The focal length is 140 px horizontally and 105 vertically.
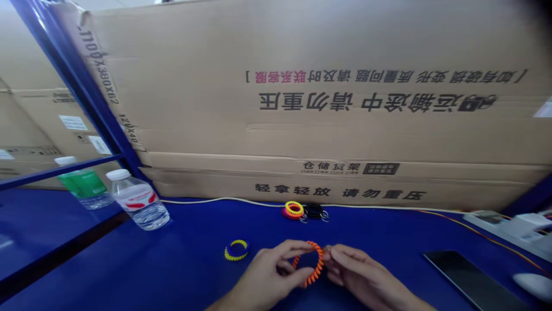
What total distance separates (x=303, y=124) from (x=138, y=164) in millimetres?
519

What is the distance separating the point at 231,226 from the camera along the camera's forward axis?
17.10 inches

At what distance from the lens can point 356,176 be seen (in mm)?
366

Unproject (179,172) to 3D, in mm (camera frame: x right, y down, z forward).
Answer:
(-285, 61, 404)

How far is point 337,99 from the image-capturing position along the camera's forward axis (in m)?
0.270

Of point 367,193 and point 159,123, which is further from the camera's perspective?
point 367,193

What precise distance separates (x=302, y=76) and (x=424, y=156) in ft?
1.254

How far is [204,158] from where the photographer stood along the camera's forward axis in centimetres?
36.2

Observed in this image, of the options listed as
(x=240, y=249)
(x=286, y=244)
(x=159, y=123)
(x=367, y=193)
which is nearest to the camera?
(x=286, y=244)

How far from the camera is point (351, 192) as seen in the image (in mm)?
412

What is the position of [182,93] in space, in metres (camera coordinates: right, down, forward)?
(-0.209, -0.187, 0.305)

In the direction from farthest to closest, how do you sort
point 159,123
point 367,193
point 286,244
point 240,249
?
point 367,193
point 159,123
point 240,249
point 286,244

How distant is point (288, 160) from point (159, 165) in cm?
37.3

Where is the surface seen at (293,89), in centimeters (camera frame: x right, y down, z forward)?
(3.7, -17.5, 26.9)

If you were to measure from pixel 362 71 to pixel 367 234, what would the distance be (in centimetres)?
56.1

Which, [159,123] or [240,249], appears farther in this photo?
[159,123]

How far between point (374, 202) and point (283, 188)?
297mm

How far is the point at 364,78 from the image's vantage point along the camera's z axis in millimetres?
252

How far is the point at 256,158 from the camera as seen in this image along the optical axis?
351 millimetres

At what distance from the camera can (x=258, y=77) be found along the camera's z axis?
26.7 cm

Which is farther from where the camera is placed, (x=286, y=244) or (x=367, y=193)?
(x=367, y=193)

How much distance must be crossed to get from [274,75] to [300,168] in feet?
0.904

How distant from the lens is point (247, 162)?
365 mm
